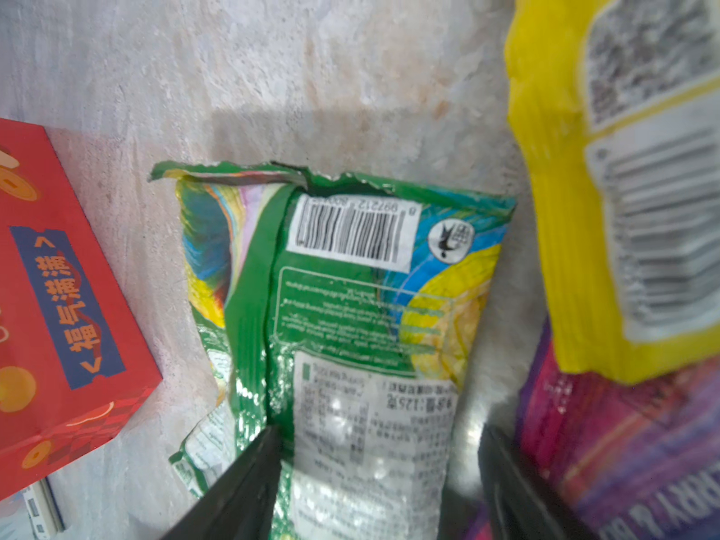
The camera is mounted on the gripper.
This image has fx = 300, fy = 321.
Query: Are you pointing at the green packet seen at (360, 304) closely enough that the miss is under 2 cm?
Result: no
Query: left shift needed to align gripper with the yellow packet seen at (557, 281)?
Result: no
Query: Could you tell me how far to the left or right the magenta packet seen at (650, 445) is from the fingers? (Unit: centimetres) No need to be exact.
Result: For the magenta packet seen at (650, 445): 5 cm right.
